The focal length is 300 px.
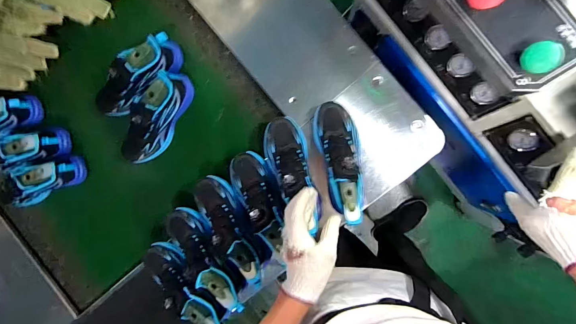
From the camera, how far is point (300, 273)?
1.511ft

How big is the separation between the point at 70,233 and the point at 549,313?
1679 millimetres

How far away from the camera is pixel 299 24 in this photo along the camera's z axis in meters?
0.69

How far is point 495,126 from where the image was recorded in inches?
27.31

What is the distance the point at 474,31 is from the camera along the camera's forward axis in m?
0.43

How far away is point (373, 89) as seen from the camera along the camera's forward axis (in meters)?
0.69

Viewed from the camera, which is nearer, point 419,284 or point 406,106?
point 419,284

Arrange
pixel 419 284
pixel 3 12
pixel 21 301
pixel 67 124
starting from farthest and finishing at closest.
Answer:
pixel 21 301 > pixel 67 124 > pixel 3 12 > pixel 419 284

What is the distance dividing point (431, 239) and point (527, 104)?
3.013 feet

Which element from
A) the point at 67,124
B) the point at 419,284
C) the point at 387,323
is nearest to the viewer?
the point at 387,323

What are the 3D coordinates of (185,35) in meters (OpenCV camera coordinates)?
(-0.260, -0.319, 0.734)

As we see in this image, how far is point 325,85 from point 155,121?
0.40 meters

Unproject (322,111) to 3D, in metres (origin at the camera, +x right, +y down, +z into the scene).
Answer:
(0.072, -0.108, 0.640)

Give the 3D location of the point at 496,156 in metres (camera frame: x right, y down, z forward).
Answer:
(0.493, -0.014, 0.736)

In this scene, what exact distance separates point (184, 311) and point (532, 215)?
64.3 cm

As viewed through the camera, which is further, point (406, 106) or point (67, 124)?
point (67, 124)

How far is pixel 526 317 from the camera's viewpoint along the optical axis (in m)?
1.27

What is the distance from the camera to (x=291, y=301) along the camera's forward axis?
1.501 feet

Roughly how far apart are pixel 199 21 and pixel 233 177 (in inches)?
15.55

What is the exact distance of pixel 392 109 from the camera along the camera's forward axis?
0.69 meters

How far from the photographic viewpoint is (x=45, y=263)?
0.80 m

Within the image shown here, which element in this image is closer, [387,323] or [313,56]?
[387,323]

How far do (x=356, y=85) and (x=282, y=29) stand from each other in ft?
0.71
